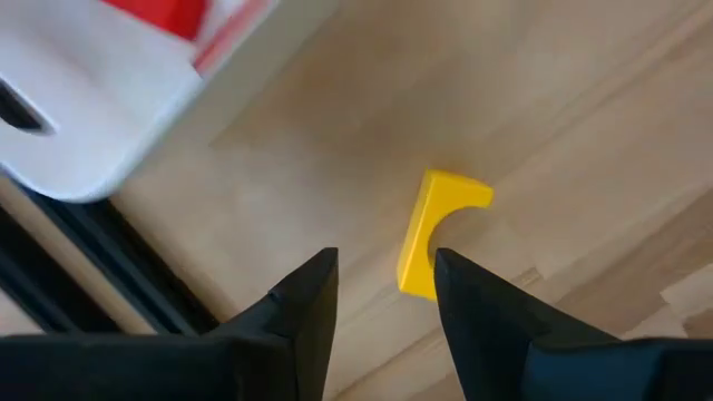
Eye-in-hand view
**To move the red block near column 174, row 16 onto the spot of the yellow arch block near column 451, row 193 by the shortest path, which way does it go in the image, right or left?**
right

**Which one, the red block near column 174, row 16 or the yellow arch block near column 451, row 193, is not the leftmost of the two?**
the yellow arch block

